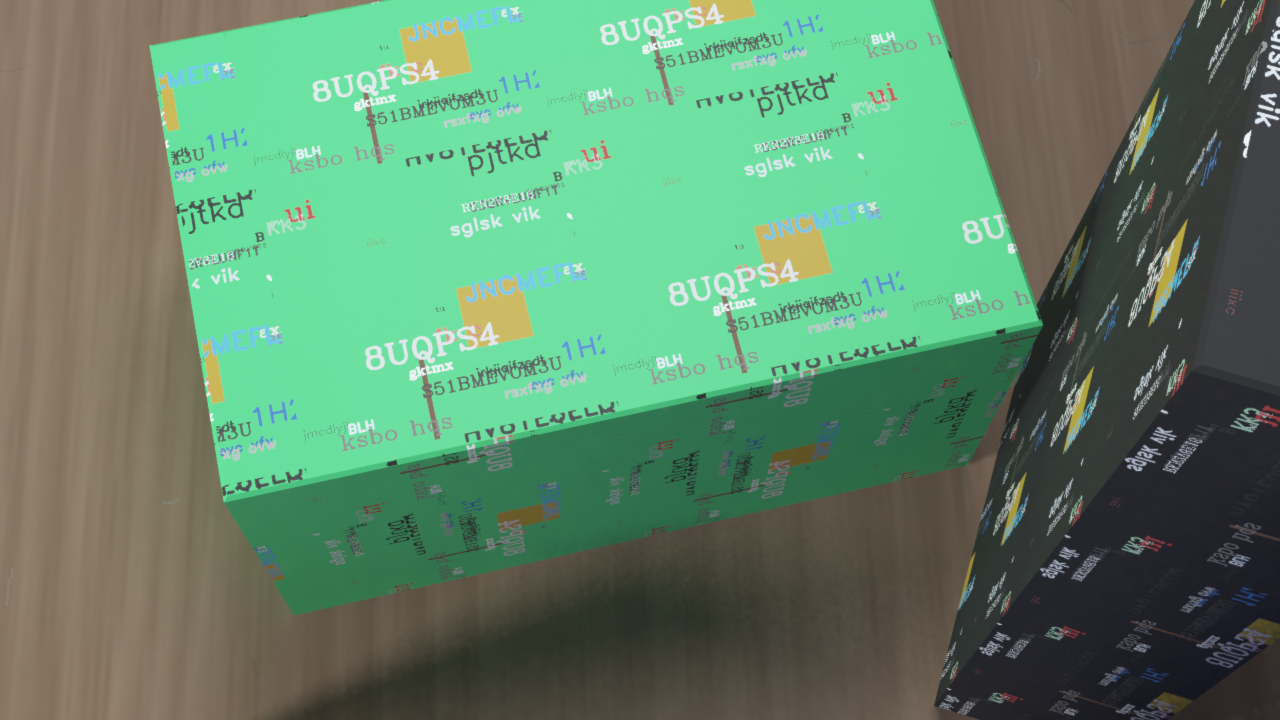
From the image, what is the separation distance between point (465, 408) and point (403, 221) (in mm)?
39

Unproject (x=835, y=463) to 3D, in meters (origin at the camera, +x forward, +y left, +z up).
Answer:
(0.403, -0.041, -0.022)

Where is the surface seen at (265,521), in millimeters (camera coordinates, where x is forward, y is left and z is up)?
(353, 69, -30)

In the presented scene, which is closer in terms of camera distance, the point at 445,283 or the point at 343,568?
the point at 445,283

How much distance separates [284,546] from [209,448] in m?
0.067

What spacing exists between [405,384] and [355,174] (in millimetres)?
44

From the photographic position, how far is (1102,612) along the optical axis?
1.043 feet

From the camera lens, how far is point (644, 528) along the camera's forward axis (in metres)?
0.415

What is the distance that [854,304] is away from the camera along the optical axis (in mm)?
353

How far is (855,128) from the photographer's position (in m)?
0.367

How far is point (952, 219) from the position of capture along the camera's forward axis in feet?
1.182

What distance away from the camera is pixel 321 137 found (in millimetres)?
365

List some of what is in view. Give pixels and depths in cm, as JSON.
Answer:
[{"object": "box", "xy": [578, 272], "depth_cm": 35.5}]

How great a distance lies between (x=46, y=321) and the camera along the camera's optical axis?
1.440 ft

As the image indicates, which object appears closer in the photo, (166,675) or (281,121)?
(281,121)

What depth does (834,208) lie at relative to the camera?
1.184 ft

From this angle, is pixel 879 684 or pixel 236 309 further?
pixel 879 684

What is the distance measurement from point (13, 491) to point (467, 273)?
13.5cm
